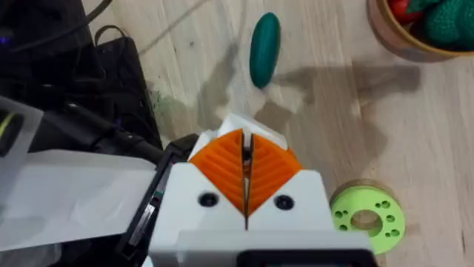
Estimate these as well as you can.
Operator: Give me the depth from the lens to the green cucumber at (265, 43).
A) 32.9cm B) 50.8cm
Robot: A)
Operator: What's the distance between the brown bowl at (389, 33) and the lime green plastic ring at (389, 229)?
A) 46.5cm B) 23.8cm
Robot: B)
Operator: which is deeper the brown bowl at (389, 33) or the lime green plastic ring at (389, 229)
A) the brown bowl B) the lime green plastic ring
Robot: B)
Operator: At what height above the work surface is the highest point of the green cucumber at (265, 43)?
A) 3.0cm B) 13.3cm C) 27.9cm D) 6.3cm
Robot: A)
